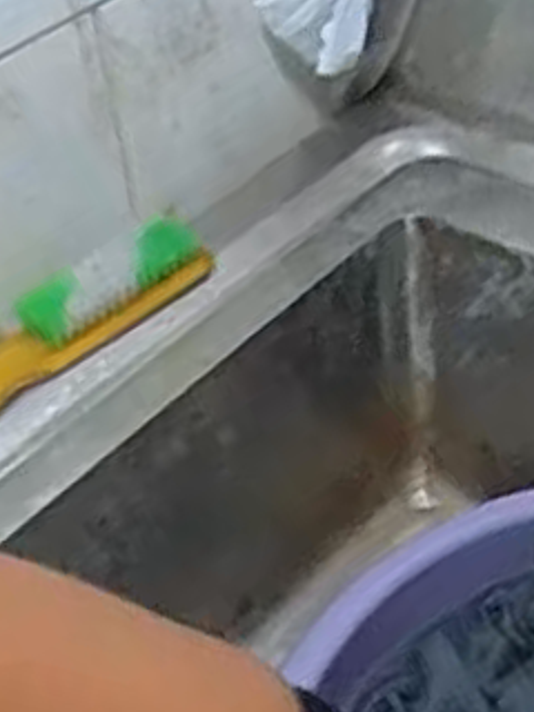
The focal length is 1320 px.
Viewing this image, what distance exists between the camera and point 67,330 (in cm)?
57.7

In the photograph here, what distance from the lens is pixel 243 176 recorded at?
0.69m

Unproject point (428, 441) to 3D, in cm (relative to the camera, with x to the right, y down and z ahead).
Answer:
(9.3, 4.9, 75.7)

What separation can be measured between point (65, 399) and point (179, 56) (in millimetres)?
182

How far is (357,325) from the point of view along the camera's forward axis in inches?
26.62

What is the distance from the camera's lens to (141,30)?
2.002 ft

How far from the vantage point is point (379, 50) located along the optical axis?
711 millimetres

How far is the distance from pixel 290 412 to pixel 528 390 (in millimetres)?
132

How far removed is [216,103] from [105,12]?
9.7 cm

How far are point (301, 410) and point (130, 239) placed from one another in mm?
127

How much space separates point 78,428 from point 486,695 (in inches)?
7.87

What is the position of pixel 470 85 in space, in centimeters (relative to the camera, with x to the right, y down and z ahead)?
(10.8, -14.4, 69.5)

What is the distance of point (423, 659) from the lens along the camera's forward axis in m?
0.55

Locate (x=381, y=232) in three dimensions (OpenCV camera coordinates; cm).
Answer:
(5.7, -6.2, 65.8)

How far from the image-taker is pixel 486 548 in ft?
1.94

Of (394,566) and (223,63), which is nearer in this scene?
(394,566)

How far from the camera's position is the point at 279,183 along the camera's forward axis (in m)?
0.68

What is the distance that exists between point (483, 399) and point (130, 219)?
0.23m

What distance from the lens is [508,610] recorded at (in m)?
0.57

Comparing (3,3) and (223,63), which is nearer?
(3,3)
